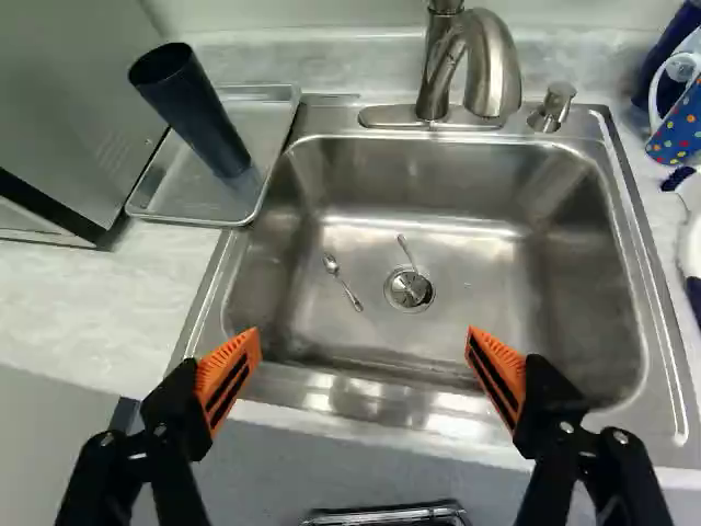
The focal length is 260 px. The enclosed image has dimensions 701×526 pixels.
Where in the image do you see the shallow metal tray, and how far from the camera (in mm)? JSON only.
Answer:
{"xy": [176, 215], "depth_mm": 435}

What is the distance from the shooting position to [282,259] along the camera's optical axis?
513 millimetres

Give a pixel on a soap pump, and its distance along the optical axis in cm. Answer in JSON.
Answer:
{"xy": [553, 107], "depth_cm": 40.4}

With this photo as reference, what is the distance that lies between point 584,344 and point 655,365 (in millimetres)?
83

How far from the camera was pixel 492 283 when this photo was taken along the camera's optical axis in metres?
0.559

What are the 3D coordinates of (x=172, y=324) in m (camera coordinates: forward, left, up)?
(0.365, 0.262, -0.071)

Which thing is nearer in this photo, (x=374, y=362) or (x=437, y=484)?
(x=374, y=362)

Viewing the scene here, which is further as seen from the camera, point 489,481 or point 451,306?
point 489,481

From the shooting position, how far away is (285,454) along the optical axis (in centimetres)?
103.1

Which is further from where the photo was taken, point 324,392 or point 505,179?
point 505,179

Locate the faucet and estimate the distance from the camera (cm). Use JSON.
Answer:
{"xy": [482, 66], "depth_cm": 22.6}

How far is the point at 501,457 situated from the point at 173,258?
51.1 centimetres

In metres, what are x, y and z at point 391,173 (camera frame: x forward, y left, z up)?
(0.532, -0.065, 0.204)

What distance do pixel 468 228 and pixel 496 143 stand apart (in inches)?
7.85

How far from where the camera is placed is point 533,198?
50.3 centimetres

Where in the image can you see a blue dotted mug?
(679, 123)

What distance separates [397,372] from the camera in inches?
19.88

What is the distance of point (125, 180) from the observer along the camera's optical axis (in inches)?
16.48

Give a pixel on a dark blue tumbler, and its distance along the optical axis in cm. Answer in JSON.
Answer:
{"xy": [188, 107], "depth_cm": 34.2}

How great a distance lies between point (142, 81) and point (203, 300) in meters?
0.300

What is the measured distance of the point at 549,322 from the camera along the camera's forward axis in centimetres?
45.3

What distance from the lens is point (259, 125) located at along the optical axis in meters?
0.504
